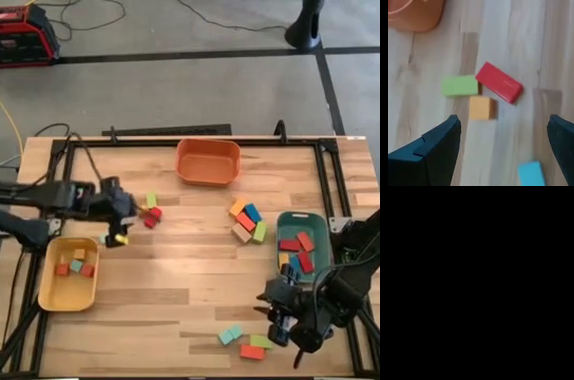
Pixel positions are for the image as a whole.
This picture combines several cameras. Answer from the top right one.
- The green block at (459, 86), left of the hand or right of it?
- left
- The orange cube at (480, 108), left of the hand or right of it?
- left
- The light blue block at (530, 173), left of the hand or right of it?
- right
